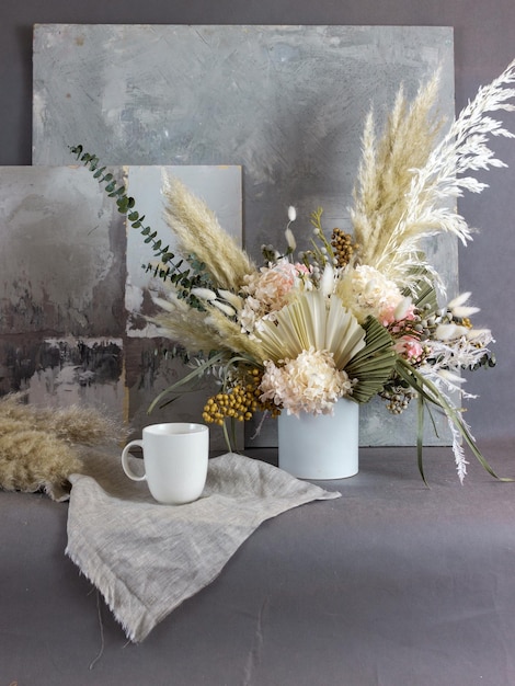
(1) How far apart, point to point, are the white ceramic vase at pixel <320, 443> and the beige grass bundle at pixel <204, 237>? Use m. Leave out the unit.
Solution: 0.31
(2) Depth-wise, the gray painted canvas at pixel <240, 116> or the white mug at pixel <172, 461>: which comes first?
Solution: white mug
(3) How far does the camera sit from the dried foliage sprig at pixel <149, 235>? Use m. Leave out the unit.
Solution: 1.40
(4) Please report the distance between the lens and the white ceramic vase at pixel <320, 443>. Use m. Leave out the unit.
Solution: 1.27
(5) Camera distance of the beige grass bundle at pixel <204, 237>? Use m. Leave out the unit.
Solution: 1.31
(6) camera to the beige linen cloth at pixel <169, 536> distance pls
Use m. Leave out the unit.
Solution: 1.08
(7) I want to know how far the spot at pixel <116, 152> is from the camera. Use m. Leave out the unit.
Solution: 1.53
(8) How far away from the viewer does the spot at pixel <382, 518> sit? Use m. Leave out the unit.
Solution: 1.13
